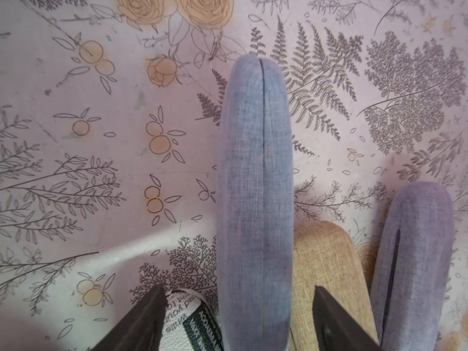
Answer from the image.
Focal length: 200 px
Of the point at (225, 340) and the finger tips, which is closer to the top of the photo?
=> The finger tips.
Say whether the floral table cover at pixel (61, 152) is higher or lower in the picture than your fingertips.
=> Higher.
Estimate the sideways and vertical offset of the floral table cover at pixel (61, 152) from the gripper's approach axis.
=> 103 mm to the left, then 52 mm up.
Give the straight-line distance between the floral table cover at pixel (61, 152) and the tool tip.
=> 123 mm.
